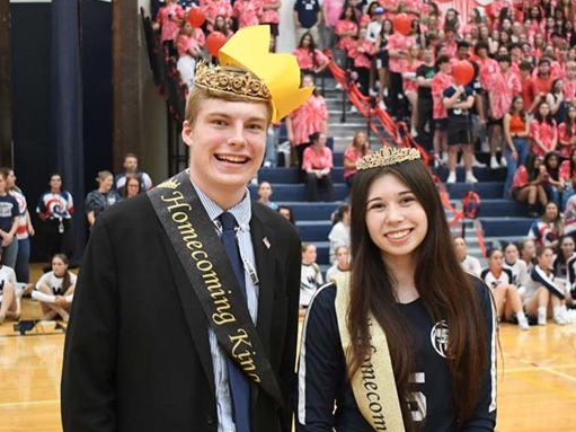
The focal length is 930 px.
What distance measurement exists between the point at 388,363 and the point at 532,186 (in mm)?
10708

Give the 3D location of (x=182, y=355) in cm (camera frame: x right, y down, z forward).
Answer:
(-24, 31, 209)

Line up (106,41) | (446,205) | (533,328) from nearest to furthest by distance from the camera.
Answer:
(533,328)
(446,205)
(106,41)

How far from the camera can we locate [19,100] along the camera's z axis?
13.8 metres

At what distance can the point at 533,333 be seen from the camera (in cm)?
907

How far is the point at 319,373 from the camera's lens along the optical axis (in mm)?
2287

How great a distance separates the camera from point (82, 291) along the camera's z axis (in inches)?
82.7

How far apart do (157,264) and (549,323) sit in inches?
324

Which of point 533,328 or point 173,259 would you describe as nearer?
point 173,259

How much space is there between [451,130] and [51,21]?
19.3ft

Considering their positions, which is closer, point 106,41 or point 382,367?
point 382,367

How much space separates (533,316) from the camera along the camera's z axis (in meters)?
9.62

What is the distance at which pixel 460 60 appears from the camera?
501 inches

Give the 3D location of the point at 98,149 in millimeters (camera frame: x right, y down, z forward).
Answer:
(-2864, -1006, 14135)

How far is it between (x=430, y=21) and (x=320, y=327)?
43.0 ft

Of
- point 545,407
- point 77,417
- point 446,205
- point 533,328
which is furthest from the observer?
point 446,205

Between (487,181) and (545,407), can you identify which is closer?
(545,407)

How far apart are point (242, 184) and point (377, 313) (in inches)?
18.3

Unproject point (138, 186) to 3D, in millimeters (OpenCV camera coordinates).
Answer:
(-1599, -313, 9964)

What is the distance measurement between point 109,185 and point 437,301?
27.1 feet

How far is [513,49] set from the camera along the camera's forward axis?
1426 cm

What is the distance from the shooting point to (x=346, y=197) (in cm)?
1245

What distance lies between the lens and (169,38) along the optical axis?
42.2ft
